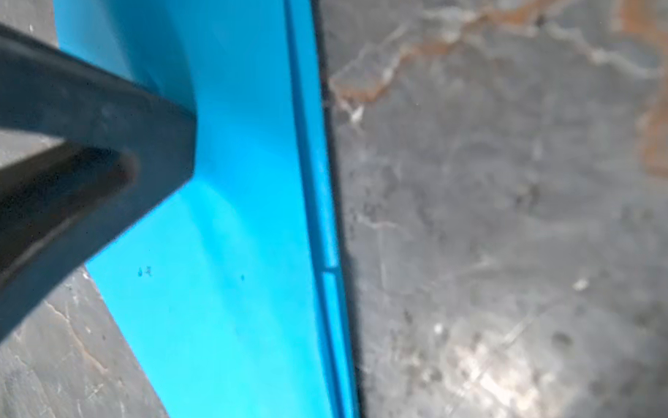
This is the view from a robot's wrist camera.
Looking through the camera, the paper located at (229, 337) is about ten centimetres away.
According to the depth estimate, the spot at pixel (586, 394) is six centimetres from the camera.
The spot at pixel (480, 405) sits seven centimetres from the camera.
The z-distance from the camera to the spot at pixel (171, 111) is nine centimetres.
